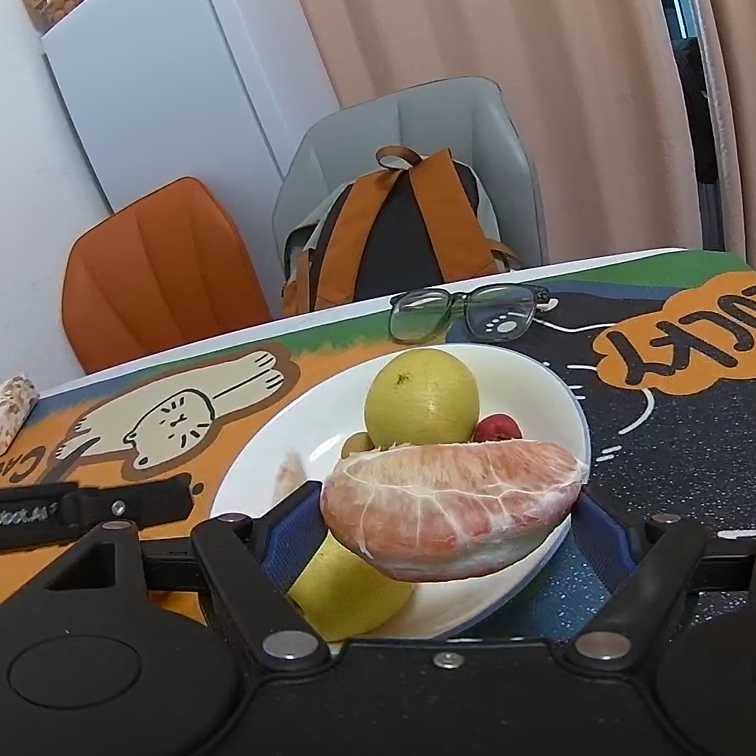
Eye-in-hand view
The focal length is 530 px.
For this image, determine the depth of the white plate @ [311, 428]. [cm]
about 32.7 cm

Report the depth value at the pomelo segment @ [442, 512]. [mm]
about 114 mm

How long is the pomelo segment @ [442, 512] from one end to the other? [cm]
about 5.9 cm

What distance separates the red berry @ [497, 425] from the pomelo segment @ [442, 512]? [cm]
about 16.2 cm

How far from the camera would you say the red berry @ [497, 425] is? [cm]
about 27.4 cm

